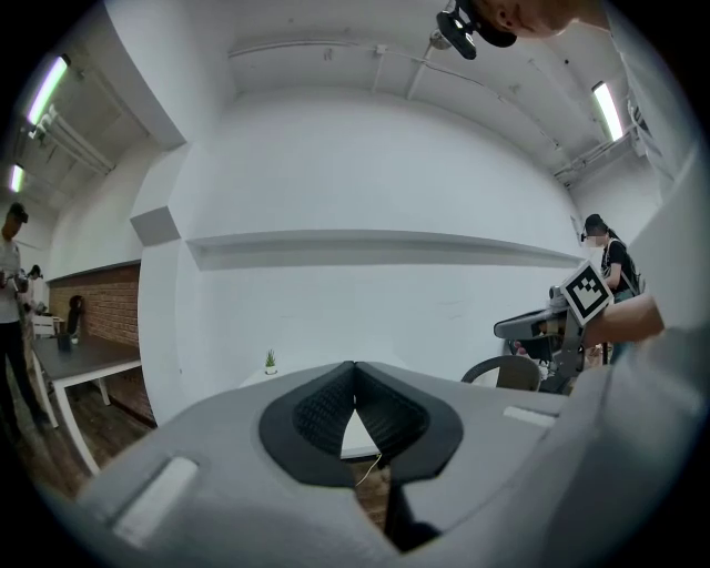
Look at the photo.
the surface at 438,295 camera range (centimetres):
107
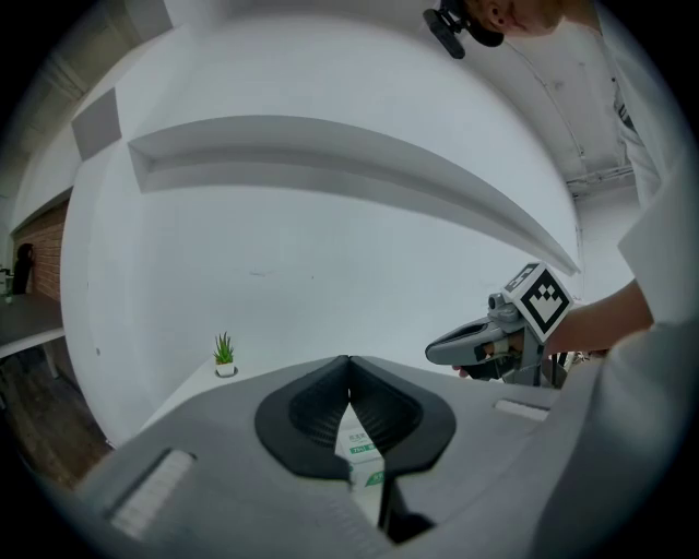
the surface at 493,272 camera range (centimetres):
76
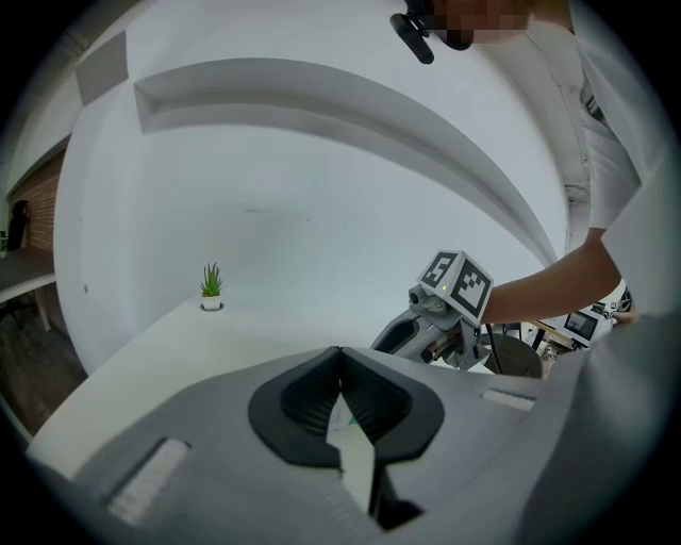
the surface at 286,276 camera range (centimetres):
52
